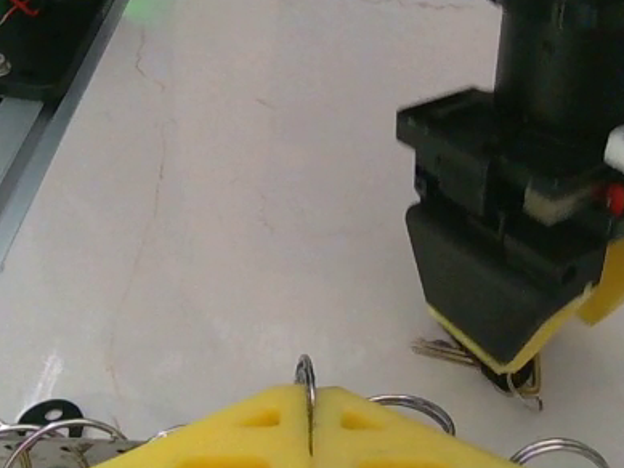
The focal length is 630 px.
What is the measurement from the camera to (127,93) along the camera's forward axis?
337 mm

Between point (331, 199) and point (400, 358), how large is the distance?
0.285ft

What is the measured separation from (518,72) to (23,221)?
21.6 centimetres

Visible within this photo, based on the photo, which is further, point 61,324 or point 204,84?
point 204,84

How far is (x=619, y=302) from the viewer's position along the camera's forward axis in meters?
0.237

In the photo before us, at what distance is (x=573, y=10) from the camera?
154 millimetres

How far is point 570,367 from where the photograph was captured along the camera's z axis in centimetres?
26.3

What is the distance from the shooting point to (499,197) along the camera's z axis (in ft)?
0.586

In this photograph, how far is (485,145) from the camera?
0.576ft

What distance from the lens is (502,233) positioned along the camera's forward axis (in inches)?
7.21

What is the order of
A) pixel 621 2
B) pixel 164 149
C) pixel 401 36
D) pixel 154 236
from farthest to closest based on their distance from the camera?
pixel 401 36, pixel 164 149, pixel 154 236, pixel 621 2

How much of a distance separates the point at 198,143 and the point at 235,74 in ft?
0.199

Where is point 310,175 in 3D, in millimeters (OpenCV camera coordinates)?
(-1, -29, 314)

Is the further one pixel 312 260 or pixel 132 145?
pixel 132 145

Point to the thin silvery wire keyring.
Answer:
(307, 372)

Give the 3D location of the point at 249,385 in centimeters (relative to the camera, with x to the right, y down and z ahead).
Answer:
(-2.4, 5.7, 24.3)

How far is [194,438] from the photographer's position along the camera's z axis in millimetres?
76

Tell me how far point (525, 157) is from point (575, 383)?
131 mm
